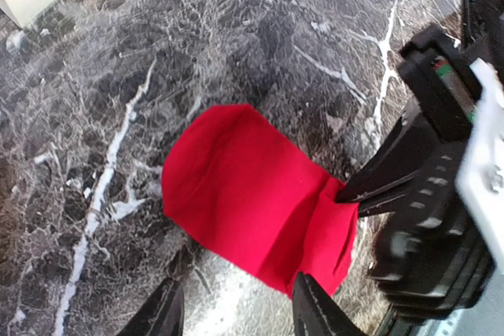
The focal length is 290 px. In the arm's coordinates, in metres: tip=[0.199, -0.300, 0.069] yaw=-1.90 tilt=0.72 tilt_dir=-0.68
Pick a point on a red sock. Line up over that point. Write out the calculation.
Red sock: at (244, 192)
Where the gripper would land: (204, 259)
Offset right in the image ≈ 0.021 m
Offset up in the image ≈ 0.038 m
Image right, in the arm's axes = (cos(yaw), sin(yaw)) = (cos(-1.90), sin(-1.90)) = (-0.323, -0.946)
Image up, in the arm's axes = (-sin(yaw), cos(yaw)) = (0.946, -0.323)
Move = offset right × image right + offset up × image up = 0.021 × (-0.323, -0.946) + 0.038 × (0.946, -0.323) = (0.029, -0.032) m
Target = tip + move = (0.199, -0.300) + (0.029, -0.032) = (0.228, -0.332) m
Length of the move = √(0.029² + (-0.032)²) = 0.043 m
Lined up already (within 0.02 m)? 0.043 ≥ 0.02, so no
